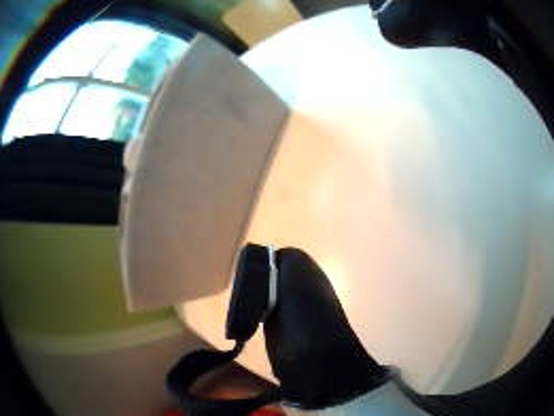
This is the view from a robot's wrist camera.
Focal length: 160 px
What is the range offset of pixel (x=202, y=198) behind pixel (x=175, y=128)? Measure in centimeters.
4.8 cm.
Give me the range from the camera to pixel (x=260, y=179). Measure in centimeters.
22.2 cm.
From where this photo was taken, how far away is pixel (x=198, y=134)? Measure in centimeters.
13.5 cm.
